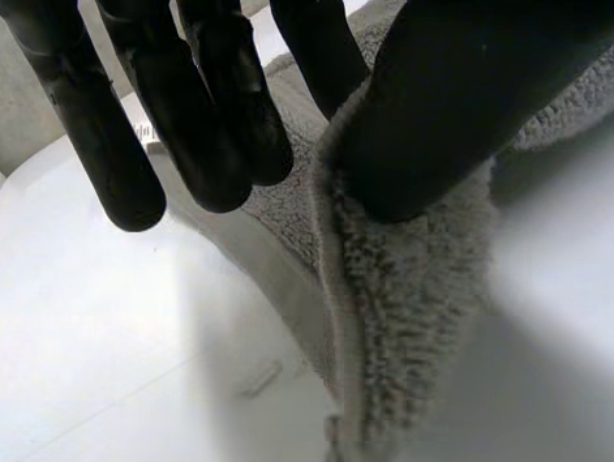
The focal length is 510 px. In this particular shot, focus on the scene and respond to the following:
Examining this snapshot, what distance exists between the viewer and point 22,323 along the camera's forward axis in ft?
0.97

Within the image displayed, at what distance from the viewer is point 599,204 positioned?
0.17m

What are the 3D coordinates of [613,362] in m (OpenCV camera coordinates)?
(0.076, 0.032, 0.130)

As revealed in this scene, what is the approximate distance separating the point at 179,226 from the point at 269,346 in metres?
0.13

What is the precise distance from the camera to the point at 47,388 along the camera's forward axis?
0.23 meters

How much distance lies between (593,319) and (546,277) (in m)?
0.02

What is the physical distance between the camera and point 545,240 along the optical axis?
164mm

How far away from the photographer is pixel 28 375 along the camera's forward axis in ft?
0.81

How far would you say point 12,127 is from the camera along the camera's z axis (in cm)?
63.1

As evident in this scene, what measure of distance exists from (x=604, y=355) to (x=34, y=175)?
1.911 feet

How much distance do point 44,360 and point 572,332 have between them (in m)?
0.23

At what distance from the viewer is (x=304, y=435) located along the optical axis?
0.15 metres

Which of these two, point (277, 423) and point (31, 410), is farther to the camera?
point (31, 410)

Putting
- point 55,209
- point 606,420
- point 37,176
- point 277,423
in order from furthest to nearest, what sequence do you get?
point 37,176 > point 55,209 > point 277,423 > point 606,420

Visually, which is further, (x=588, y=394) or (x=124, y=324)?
(x=124, y=324)

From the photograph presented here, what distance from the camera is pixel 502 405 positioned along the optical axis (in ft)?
0.44

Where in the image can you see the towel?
(398,303)

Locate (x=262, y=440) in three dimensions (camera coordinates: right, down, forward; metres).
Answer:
(-0.014, 0.063, 0.156)
